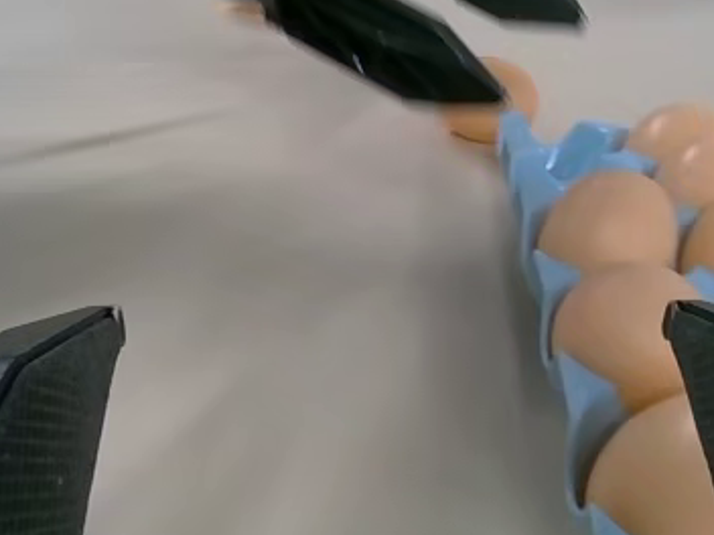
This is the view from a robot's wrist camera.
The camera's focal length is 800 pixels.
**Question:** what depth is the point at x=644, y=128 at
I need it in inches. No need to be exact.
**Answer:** About 13 in.

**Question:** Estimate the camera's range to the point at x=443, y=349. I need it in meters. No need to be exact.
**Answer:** Around 0.25 m.

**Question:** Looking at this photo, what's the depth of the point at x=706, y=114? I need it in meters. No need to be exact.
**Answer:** Around 0.33 m.

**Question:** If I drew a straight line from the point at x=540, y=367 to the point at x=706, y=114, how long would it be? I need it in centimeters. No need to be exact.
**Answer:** roughly 15 cm

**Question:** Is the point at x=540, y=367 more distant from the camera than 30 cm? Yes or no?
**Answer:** no

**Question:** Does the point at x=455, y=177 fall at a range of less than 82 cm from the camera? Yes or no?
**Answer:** yes

